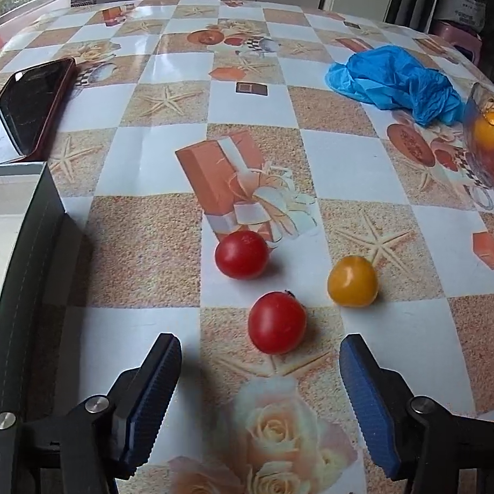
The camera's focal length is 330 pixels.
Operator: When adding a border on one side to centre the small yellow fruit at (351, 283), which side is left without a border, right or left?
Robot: Left.
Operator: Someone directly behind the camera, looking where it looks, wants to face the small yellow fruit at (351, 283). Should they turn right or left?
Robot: Right.
